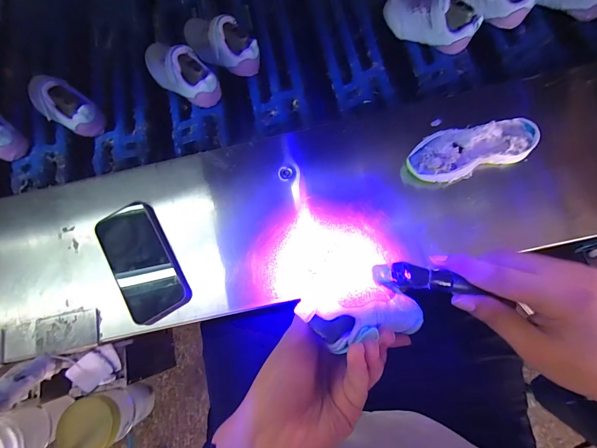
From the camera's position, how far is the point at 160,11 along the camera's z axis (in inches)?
22.66

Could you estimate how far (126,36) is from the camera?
1.908 feet

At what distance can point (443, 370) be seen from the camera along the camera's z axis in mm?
458

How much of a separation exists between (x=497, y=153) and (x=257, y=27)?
462 mm

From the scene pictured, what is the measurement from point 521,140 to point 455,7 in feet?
0.76

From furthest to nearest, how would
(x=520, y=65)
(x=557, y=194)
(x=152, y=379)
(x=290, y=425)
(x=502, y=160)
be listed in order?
(x=152, y=379) → (x=557, y=194) → (x=520, y=65) → (x=502, y=160) → (x=290, y=425)

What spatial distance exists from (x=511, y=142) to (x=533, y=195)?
0.24m

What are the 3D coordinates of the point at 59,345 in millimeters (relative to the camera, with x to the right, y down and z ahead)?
(-327, 165, 418)

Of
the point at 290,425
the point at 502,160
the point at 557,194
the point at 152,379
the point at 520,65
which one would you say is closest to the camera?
the point at 290,425

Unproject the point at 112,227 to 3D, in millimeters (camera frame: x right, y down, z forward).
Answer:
(-265, 4, 437)

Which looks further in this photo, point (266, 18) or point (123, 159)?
point (266, 18)

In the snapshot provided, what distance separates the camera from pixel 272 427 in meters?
0.21

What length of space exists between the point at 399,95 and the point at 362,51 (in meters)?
0.11

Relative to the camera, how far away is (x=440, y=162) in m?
0.39

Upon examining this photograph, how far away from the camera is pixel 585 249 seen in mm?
444

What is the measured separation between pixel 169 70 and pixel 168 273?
31.7 cm

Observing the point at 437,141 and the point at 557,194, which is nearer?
the point at 437,141

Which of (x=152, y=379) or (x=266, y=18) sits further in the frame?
(x=152, y=379)

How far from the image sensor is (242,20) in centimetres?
56.7

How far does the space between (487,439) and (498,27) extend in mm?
632

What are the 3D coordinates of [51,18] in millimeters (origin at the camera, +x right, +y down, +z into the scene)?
(-466, -387, 579)

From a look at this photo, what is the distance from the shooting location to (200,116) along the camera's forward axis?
52.8cm

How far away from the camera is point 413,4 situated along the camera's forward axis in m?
0.50
